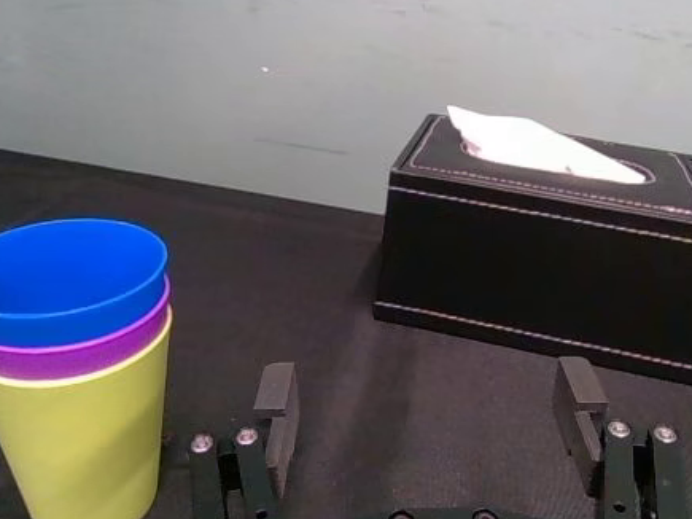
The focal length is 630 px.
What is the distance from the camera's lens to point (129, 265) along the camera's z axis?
23.2cm

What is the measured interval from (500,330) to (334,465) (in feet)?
0.428

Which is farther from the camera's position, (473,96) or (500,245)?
(473,96)

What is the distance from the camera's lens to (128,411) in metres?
0.207

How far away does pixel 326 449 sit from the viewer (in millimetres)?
283

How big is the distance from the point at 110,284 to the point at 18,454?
6.3 cm

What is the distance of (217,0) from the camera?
2.365 ft

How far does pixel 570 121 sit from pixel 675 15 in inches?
5.78

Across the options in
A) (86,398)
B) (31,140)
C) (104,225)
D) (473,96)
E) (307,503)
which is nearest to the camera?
(86,398)

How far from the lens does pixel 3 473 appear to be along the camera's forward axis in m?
0.261

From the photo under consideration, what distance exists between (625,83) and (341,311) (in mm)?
454

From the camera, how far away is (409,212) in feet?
1.099

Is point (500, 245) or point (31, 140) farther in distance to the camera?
point (31, 140)

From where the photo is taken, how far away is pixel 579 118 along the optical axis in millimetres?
669

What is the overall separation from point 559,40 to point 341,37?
9.44 inches

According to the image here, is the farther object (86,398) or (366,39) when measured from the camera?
(366,39)

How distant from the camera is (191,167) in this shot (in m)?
0.832

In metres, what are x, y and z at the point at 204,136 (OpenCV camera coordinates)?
(-0.180, -0.158, 0.805)

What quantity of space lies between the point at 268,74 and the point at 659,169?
50.3 cm

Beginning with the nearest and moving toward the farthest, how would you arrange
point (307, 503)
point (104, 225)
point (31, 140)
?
point (104, 225) < point (307, 503) < point (31, 140)

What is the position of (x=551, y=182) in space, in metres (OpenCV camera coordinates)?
(0.110, -0.041, 0.328)

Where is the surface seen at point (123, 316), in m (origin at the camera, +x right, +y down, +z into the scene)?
(-0.065, 0.016, 0.190)

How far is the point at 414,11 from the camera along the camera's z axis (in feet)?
2.184
